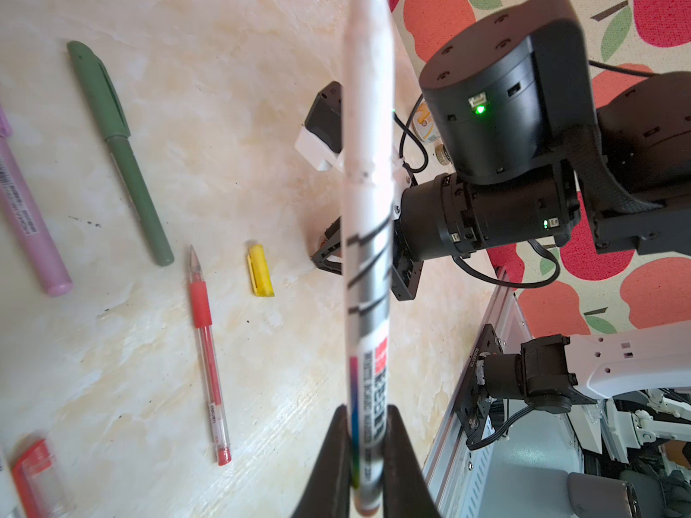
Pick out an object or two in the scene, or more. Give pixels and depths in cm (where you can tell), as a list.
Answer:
- yellow cap (260, 270): 24.2 cm
- white pen (367, 134)

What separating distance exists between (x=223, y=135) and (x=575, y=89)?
0.249 meters

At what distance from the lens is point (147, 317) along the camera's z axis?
19.3 centimetres

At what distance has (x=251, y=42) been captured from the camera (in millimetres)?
302

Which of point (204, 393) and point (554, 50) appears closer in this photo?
point (554, 50)

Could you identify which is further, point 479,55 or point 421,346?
point 421,346

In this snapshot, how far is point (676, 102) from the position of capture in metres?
0.132

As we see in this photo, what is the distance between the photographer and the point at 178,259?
213 mm

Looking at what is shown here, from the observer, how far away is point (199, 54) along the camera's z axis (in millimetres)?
259

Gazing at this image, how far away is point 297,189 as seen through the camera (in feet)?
0.983

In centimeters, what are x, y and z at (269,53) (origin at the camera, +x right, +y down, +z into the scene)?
(-8.1, -20.7, 31.5)

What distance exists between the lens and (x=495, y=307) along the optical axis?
0.586 m

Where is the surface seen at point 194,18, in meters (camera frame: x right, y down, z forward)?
(-0.133, -0.200, 0.263)

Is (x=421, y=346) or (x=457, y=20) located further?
(x=457, y=20)

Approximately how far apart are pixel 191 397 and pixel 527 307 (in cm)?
74.0

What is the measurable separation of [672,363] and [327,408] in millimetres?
348

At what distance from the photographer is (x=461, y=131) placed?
0.135 metres

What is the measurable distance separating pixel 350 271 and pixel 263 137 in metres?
0.260
